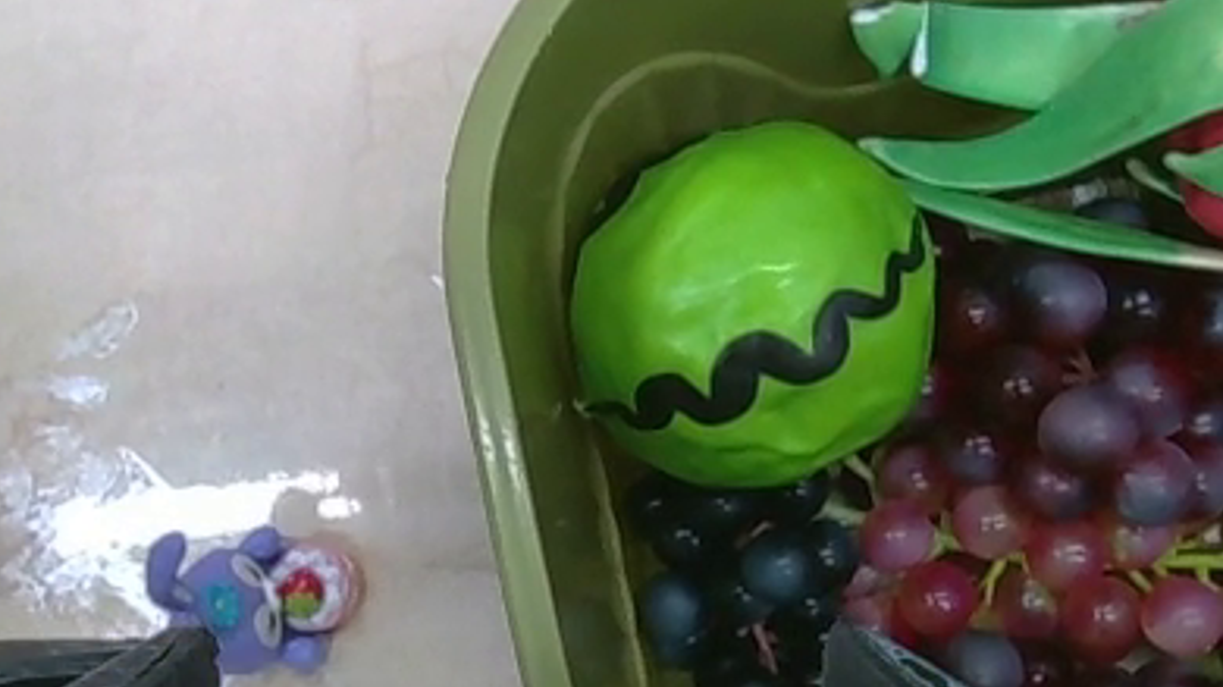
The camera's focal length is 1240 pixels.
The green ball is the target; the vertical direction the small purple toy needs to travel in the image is up.
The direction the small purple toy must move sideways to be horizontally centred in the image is right.
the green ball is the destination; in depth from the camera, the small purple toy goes closer
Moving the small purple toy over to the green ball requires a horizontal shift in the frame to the right.
